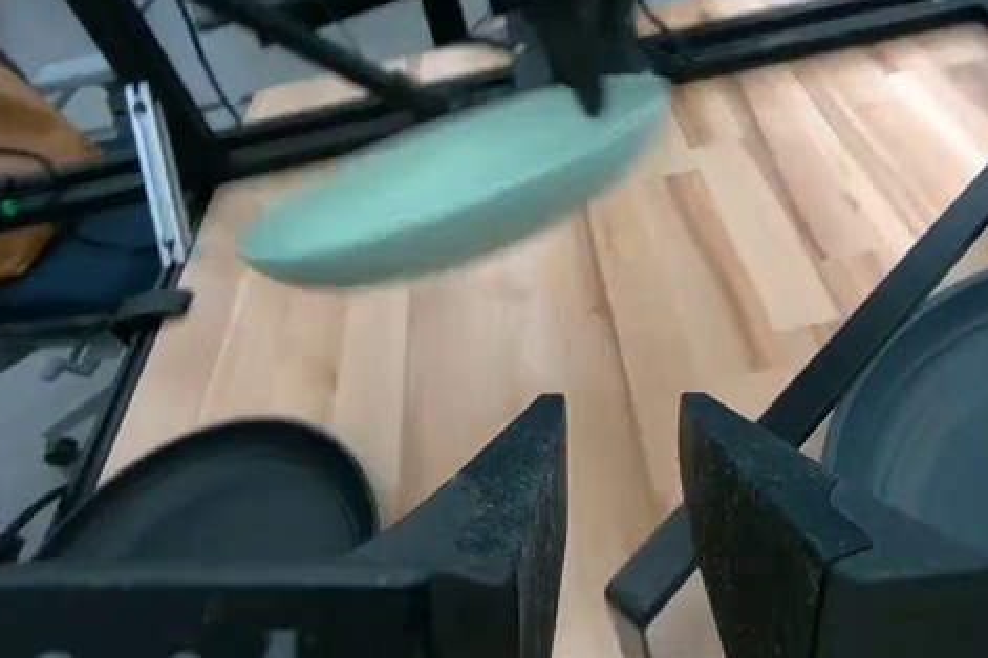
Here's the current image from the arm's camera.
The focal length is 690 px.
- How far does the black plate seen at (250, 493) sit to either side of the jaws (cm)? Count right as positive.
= -19.1
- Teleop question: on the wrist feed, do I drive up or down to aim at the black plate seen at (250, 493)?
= down
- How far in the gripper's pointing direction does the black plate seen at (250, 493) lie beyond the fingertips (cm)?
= 22.6
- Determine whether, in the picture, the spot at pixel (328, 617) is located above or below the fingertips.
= below
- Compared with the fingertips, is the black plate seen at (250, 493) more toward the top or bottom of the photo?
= bottom
